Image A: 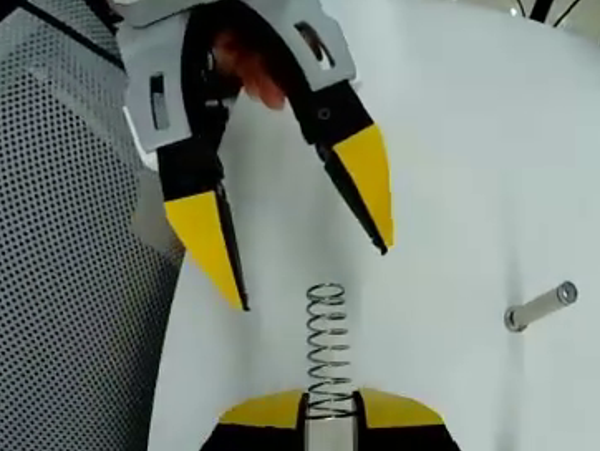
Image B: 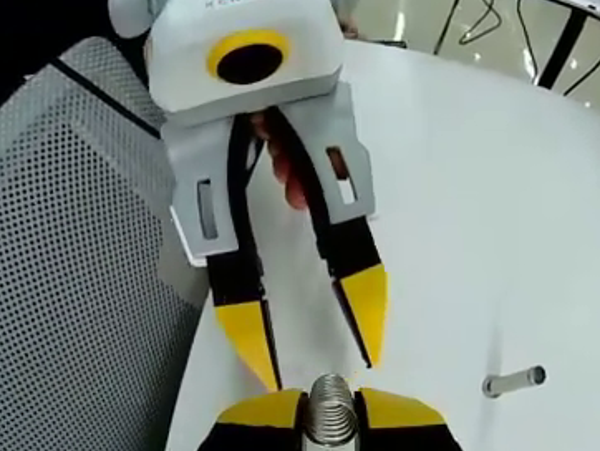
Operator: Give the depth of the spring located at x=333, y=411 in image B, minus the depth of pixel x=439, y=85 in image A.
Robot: -6.9 inches
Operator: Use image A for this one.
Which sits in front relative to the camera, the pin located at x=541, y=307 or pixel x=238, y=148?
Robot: the pin located at x=541, y=307
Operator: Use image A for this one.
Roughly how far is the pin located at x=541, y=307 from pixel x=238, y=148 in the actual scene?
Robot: 8.9 inches
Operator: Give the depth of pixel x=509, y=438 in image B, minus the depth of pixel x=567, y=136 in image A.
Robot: -2.6 inches
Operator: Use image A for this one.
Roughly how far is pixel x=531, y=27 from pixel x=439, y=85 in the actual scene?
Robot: 9.0 inches
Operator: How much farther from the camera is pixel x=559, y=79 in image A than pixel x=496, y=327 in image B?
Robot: 2.3 inches
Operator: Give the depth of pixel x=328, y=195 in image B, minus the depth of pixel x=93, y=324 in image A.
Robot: -1.0 inches
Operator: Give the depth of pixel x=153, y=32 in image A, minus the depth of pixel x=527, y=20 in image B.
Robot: -72.9 inches
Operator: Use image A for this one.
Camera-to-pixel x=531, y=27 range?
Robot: 13.0 inches
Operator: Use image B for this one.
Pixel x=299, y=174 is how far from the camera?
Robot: 6.4 inches
